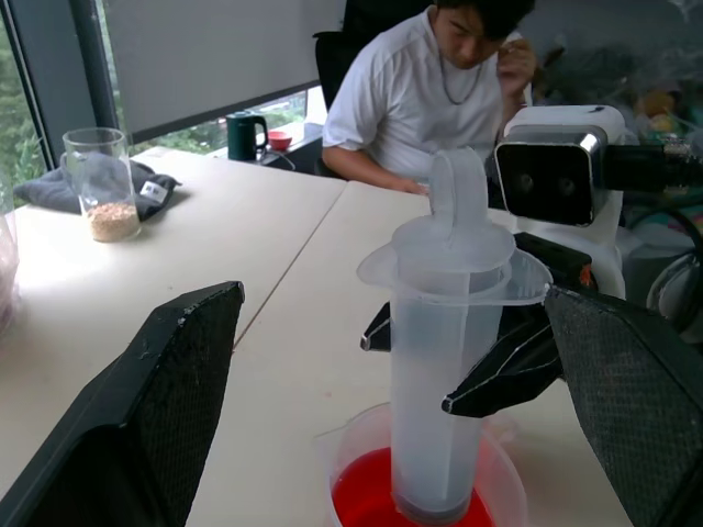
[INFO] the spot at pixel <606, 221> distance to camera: 19 centimeters
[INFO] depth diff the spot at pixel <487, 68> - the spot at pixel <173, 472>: 92 centimeters
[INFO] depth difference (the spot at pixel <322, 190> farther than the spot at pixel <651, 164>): 56 centimeters
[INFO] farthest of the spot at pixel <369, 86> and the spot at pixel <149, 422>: the spot at pixel <369, 86>
